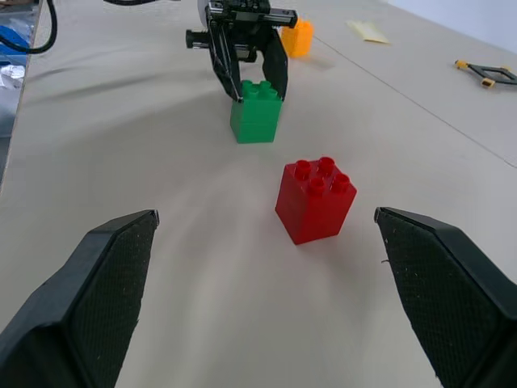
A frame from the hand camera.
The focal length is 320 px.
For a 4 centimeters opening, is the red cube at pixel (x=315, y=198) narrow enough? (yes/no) no
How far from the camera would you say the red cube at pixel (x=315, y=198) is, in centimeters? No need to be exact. 18 centimeters.
